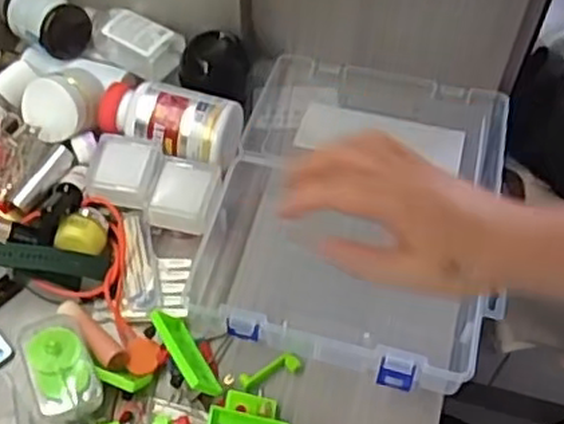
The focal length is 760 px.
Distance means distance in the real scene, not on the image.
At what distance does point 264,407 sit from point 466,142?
0.327m

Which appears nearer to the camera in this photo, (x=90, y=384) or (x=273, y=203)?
(x=90, y=384)

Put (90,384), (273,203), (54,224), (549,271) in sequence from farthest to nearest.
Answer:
1. (273,203)
2. (54,224)
3. (90,384)
4. (549,271)

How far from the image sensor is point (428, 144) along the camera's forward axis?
740mm

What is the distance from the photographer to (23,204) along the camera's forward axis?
66.2cm

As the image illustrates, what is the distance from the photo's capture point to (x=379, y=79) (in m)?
0.763

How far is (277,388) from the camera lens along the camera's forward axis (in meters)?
0.594

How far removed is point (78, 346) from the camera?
22.43 inches

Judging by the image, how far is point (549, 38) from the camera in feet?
2.886

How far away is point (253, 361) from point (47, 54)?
1.202ft

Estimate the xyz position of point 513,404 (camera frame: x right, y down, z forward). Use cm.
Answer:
(40.3, 33.7, 136.3)

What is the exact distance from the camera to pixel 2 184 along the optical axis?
67.5cm

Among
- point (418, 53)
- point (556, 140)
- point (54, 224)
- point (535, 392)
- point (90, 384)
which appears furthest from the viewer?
point (535, 392)

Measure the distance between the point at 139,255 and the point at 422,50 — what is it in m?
0.383

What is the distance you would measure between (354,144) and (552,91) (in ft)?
1.735

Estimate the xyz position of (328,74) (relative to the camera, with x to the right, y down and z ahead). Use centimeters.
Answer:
(4.6, -13.9, 77.8)

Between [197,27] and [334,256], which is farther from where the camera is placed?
[197,27]

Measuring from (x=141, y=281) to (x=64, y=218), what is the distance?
0.292 feet

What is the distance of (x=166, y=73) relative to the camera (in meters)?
0.743

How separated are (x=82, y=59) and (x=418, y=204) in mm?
449

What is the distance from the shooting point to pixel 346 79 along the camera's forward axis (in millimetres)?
766

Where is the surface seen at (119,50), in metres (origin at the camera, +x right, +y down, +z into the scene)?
(-0.159, -0.158, 0.732)

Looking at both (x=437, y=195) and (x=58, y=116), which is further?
(x=58, y=116)
